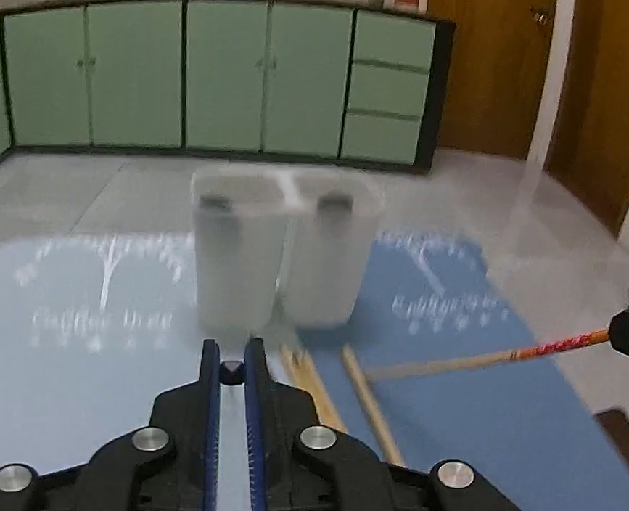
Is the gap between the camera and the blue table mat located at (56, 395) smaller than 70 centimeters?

yes

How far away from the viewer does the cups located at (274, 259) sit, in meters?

about 0.347 meters

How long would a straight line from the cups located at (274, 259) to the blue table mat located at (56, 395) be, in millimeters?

about 201 millimeters

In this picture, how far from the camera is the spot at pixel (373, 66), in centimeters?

about 183.5 centimeters

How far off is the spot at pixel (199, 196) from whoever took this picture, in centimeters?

about 33.7 centimeters

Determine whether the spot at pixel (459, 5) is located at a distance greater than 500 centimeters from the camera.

no

